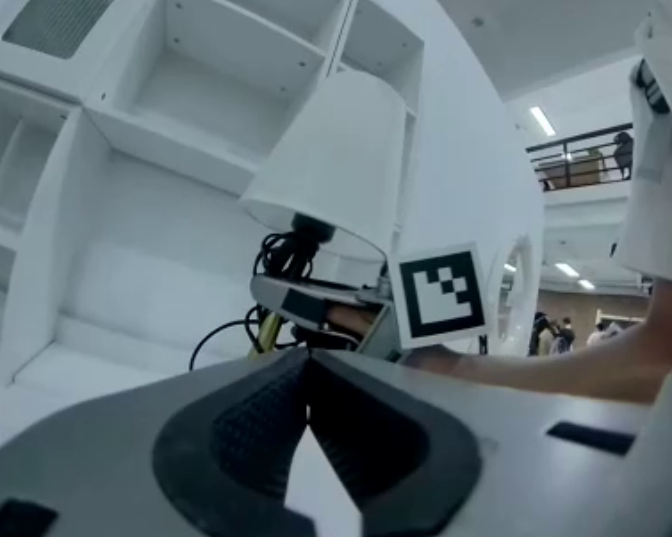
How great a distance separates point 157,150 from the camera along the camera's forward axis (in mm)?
438

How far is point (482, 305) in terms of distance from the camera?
174 mm

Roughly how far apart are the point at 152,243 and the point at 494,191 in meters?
1.583

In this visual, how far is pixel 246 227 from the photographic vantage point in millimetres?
689

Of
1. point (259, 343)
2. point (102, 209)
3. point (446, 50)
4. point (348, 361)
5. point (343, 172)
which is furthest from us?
point (446, 50)

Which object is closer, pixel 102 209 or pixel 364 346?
pixel 364 346

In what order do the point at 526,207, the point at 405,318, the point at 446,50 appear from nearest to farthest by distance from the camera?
the point at 405,318 < the point at 446,50 < the point at 526,207

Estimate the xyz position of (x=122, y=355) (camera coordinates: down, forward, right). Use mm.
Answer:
(234, 535, -501)

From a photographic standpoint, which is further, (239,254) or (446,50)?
(446,50)

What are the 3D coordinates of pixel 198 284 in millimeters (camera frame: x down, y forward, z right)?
(50, 642, -348)

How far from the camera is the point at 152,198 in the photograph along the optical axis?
1.812ft

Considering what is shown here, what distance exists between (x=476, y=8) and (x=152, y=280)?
19.406 ft

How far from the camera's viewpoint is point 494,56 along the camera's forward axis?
12.897ft

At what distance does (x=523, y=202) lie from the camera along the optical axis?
160.0 cm

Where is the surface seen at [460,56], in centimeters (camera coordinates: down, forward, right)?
(-115.6, 117.7, 75.0)

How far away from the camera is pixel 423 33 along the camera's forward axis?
99.2 cm

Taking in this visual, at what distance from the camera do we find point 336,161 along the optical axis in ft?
0.700

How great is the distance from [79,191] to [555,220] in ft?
18.281

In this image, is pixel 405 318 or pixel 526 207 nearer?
pixel 405 318

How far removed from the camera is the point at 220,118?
607 millimetres

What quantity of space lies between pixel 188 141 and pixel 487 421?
496 millimetres

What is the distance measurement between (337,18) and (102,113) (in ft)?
1.945

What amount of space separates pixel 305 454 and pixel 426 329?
788 millimetres
